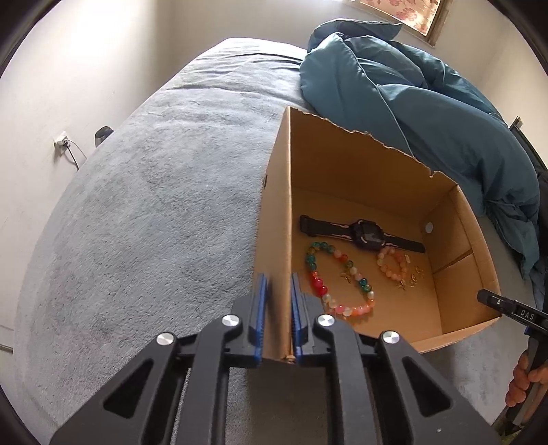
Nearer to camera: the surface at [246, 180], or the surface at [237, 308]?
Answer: The surface at [237, 308].
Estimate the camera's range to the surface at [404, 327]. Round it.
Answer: 8 inches.
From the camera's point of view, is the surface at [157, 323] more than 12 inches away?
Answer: No.
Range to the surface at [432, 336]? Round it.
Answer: 8 inches.
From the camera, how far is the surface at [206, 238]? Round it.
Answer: 8 inches.
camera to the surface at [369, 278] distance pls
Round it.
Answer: 9 inches.
